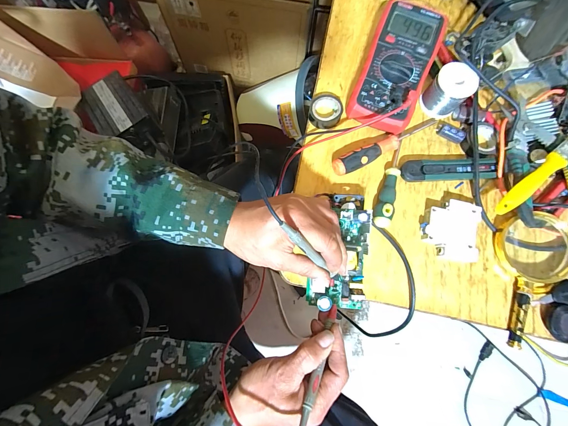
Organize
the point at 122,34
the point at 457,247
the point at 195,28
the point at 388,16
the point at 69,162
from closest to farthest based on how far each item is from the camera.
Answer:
the point at 69,162 < the point at 457,247 < the point at 388,16 < the point at 195,28 < the point at 122,34

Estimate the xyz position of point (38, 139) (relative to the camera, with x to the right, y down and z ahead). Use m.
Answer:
(-0.234, -0.070, 0.256)

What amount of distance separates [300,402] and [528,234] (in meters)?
0.363

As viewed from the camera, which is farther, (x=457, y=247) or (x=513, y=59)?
(x=513, y=59)

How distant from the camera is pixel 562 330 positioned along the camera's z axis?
0.328 m

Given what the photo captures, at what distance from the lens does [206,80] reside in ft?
2.548

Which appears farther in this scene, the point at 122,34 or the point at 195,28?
the point at 122,34

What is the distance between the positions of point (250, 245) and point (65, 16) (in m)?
0.734

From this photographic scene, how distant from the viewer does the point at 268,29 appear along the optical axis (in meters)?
0.688

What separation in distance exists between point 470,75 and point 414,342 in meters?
0.777

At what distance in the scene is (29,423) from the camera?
166mm

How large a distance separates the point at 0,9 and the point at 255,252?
821mm

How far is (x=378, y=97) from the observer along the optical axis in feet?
1.192

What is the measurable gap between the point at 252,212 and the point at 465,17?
19.50 inches

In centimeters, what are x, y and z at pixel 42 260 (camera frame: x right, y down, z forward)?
(-21.5, 4.2, 23.9)

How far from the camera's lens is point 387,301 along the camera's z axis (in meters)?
0.340

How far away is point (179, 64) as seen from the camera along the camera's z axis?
36.85 inches

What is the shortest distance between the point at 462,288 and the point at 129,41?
1.032m

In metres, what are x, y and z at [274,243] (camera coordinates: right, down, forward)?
(-0.010, 0.030, 0.266)

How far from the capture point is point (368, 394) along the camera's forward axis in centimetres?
81.0

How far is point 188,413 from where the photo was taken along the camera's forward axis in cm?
32.0

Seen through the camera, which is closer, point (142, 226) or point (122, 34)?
point (142, 226)

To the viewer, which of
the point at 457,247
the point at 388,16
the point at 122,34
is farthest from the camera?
the point at 122,34
